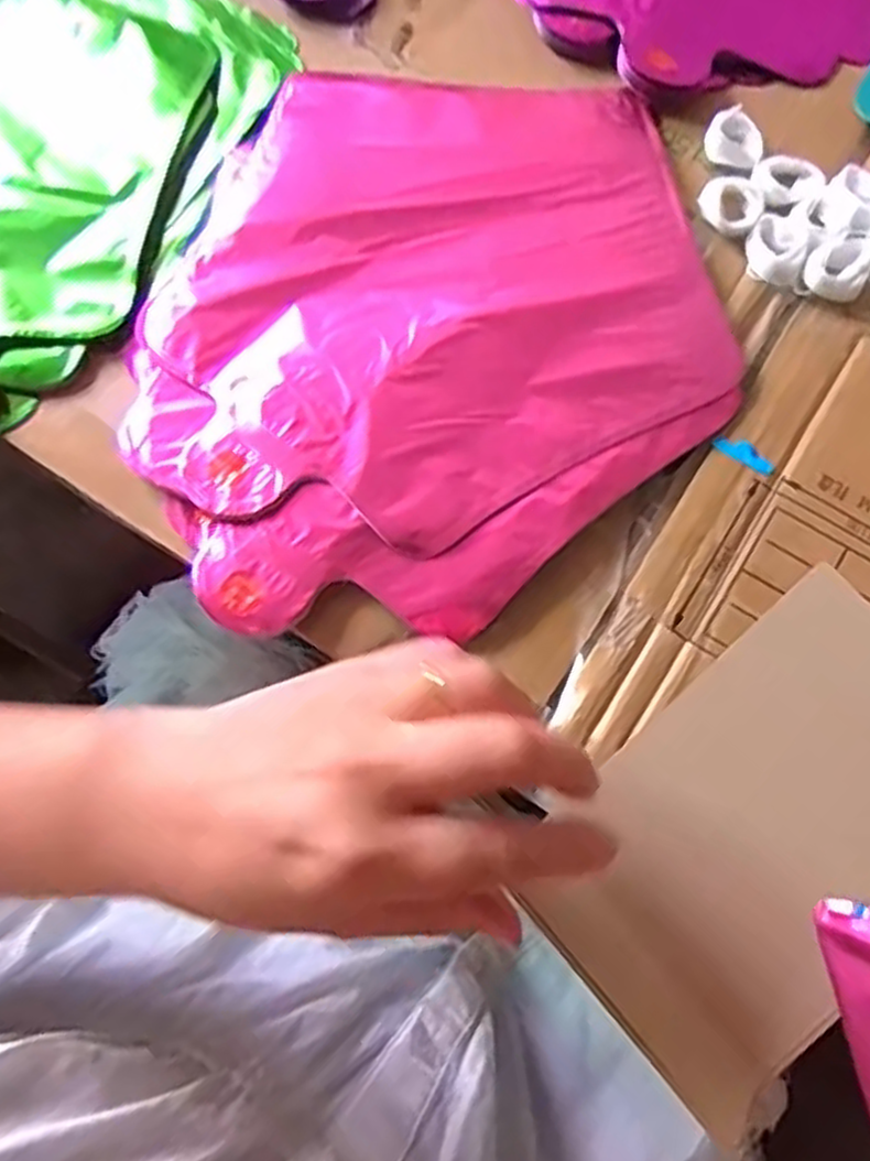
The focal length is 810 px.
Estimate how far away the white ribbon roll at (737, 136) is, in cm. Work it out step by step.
Edges: (736, 105), (736, 174)
Actual size ≈ 3.1 cm
Apparent size = 174 - 105 = 69 px
Depth = focal length * actual size / apparent size = 810 * 3.1 / 69 = 36.4 cm
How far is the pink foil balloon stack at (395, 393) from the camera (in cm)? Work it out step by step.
Edges: (131, 366), (745, 366)
Actual size ≈ 25.8 cm
Apparent size = 745 - 131 = 614 px
Depth = focal length * actual size / apparent size = 810 * 25.8 / 614 = 34.0 cm
